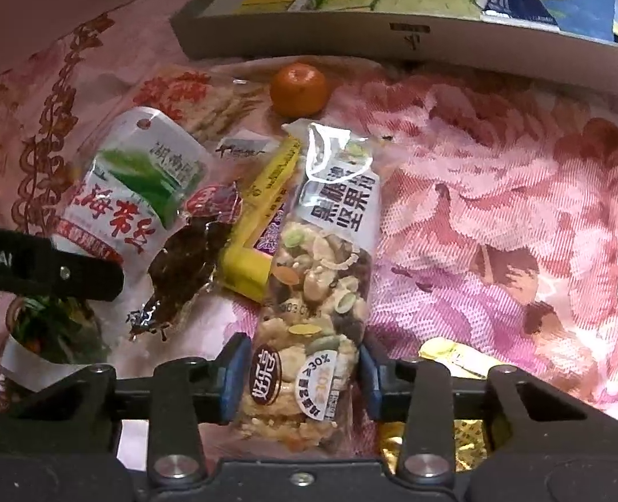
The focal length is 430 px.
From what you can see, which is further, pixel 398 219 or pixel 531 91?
pixel 531 91

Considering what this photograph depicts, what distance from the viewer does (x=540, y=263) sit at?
0.175 m

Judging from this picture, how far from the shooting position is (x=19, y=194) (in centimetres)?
24.8

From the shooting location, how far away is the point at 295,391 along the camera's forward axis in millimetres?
118

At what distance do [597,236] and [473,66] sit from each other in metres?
0.121

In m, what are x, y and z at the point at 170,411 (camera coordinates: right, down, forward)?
(-0.026, 0.030, 0.073)

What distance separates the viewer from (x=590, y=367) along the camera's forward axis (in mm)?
146

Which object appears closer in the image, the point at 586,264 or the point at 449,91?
the point at 586,264

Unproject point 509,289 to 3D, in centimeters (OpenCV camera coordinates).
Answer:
(8.6, 1.7, 17.1)

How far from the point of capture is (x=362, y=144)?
0.158 m

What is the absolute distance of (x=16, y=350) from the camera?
155 millimetres

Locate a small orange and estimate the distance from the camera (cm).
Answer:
(298, 90), 23.4 cm

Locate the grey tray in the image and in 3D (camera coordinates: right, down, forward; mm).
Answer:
(412,37), at (61, -125, 224)

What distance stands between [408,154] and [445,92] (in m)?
0.055

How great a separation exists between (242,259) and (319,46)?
0.155m

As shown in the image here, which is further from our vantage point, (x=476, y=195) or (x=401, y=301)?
(x=476, y=195)

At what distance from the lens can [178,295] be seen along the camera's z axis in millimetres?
187

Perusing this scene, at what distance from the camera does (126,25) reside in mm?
354

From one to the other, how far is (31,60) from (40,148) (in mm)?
193

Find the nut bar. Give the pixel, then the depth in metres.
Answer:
[322,280], 0.133 metres

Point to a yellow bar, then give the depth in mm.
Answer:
(260, 222), 201 mm
